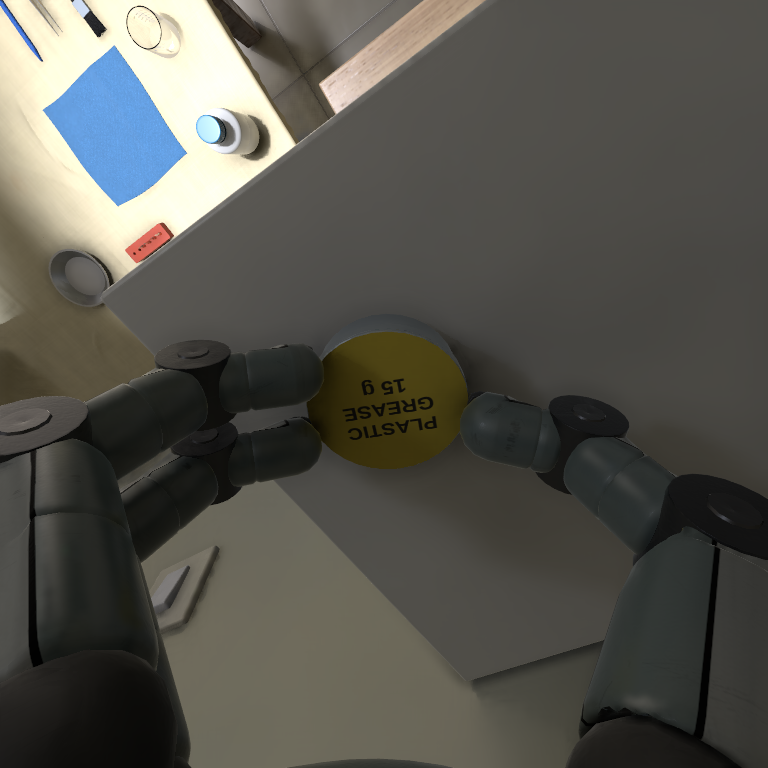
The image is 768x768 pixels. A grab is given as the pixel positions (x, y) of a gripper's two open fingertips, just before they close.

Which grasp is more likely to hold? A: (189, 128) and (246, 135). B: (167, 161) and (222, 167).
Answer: A

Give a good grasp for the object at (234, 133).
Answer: [[220, 106], [223, 156]]

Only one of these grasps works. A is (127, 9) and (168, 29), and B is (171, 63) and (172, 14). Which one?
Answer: B

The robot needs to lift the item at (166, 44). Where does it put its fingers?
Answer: [[150, 32], [190, 51]]

